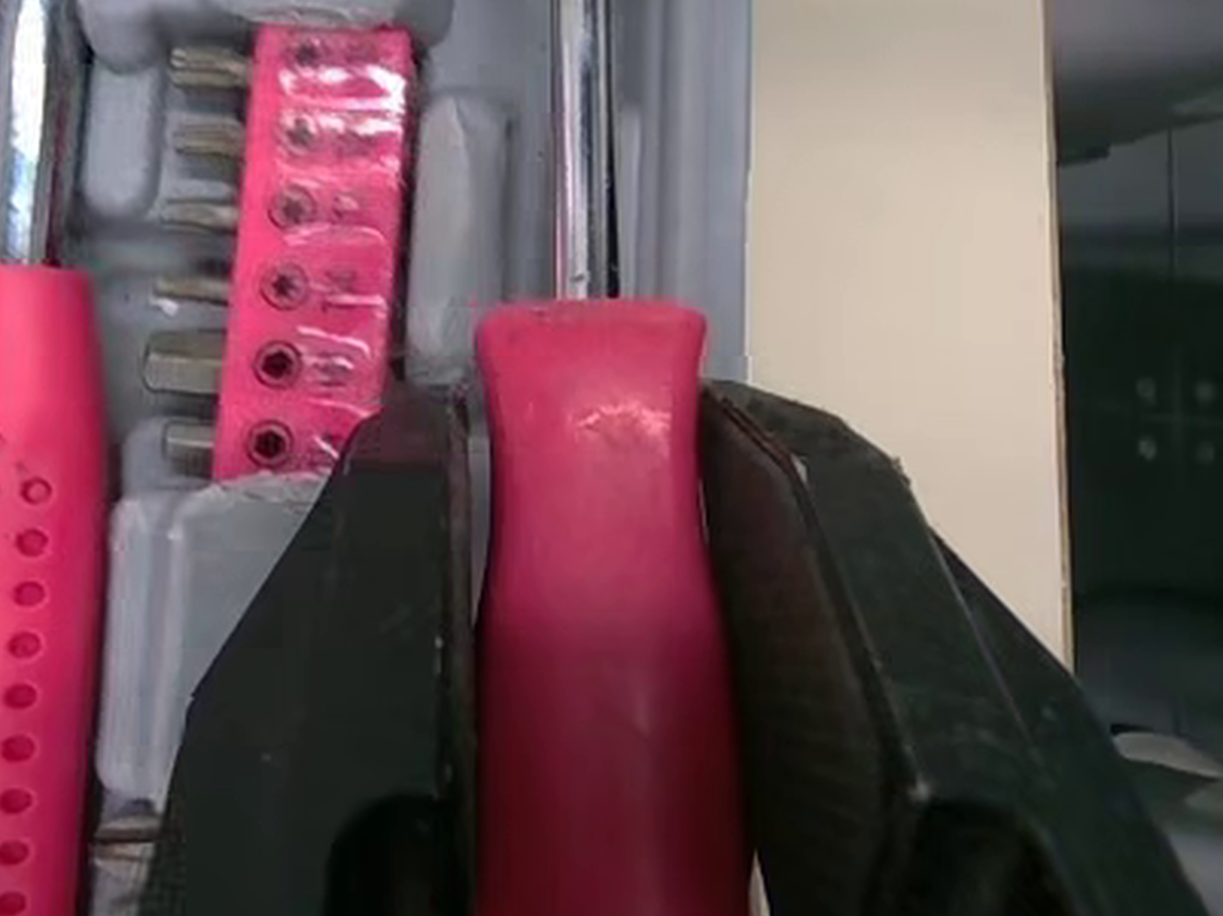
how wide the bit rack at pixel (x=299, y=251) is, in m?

Approximately 0.017 m

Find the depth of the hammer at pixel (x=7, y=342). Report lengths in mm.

Approximately 118 mm

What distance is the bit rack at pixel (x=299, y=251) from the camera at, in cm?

Approximately 12.2 cm

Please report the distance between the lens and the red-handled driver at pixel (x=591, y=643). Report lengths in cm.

Approximately 8.1 cm

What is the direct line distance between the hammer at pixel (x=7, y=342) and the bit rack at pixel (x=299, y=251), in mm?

Approximately 30 mm

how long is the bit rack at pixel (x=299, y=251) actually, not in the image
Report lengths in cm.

Approximately 4.6 cm

